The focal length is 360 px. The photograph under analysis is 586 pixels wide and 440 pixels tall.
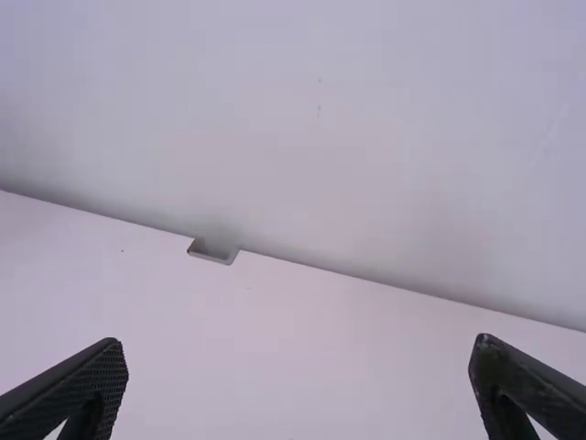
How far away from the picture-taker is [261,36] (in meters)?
0.34

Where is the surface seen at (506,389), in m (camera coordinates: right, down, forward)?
(0.047, 0.036, 0.078)

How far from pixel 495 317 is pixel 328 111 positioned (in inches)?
12.42

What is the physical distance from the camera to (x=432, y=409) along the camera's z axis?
34.2 centimetres

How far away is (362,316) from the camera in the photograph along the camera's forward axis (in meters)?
0.42

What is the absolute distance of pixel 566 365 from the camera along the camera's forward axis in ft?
1.27

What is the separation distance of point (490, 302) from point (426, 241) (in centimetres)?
12.6

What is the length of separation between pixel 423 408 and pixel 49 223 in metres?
0.52

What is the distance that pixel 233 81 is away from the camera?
1.220ft

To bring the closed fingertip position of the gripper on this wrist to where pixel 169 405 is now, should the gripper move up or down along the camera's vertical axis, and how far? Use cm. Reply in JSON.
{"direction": "down", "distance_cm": 13.2}

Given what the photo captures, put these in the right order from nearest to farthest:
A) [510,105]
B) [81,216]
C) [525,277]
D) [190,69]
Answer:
[510,105], [190,69], [525,277], [81,216]

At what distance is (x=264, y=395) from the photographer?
340 millimetres

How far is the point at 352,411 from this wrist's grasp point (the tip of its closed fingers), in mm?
283

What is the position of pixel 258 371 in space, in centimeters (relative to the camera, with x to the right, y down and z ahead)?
(-3.6, 14.7, 35.8)

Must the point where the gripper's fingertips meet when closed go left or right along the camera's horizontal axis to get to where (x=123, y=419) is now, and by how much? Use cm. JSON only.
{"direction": "left", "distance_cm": 15.3}

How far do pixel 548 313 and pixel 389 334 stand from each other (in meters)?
0.21

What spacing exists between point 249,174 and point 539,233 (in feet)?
1.08

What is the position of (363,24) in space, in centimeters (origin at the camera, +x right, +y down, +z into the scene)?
(6.1, -17.4, 31.0)

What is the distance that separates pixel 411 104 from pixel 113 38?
1.045ft

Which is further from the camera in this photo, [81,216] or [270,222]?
[81,216]

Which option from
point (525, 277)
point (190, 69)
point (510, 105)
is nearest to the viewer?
point (510, 105)

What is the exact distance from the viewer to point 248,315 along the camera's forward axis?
1.338ft

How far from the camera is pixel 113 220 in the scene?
20.27 inches

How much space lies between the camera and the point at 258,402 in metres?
0.34

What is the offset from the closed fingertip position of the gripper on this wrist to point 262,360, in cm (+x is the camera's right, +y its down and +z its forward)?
(-3.3, 10.5, 27.3)

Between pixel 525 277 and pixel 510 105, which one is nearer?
pixel 510 105

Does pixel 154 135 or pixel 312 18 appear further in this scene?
pixel 154 135
